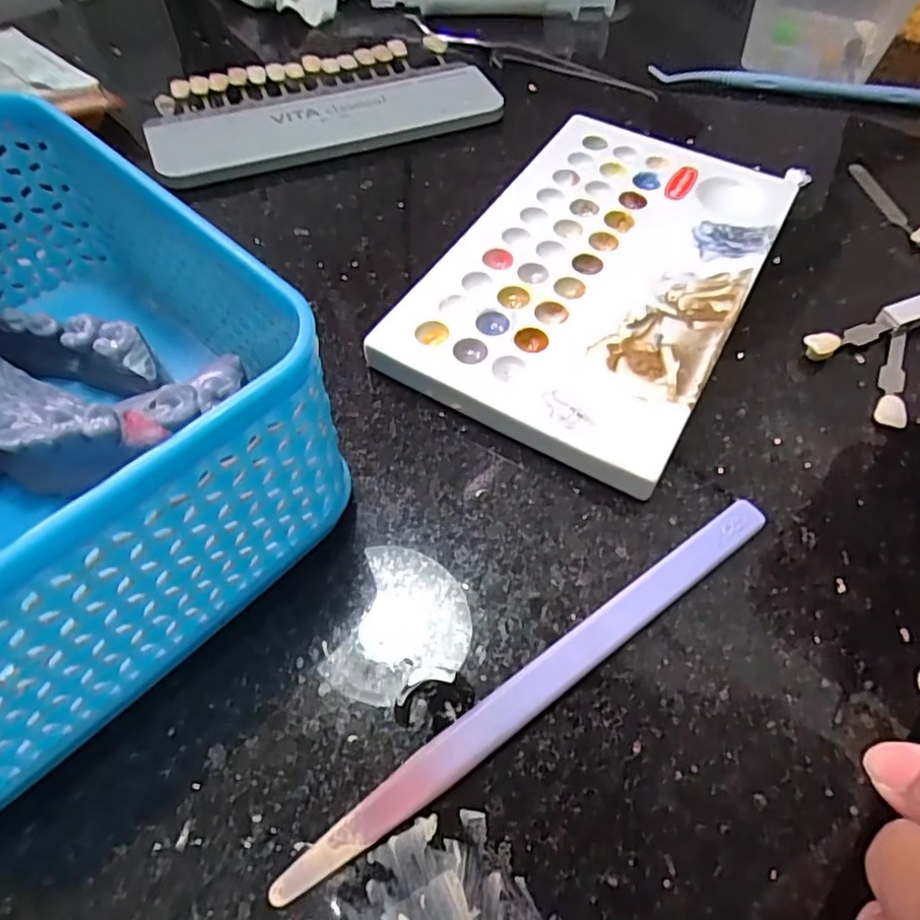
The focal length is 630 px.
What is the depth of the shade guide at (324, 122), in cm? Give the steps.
Opposite edges: (145, 140), (480, 70)
Real span ≈ 15.0 cm
Span in the image = √((480 - 145)² + (140 - 70)²) = 342 px
Distance = focal length · real span / span in the image = 630 · 15.0 / 342 = 27.6 cm
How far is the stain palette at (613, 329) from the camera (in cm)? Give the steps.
Opposite edges: (649, 136), (501, 433)
Real span ≈ 11.4 cm
Span in the image = √((649 - 501)² + (433 - 136)²) = 332 px
Distance = focal length · real span / span in the image = 630 · 11.4 / 332 = 21.6 cm
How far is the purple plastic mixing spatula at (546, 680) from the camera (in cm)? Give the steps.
Opposite edges: (268, 901), (758, 508)
Real span ≈ 14.4 cm
Span in the image = √((758 - 268)² + (901 - 508)²) = 628 px
Distance = focal length · real span / span in the image = 630 · 14.4 / 628 = 14.4 cm
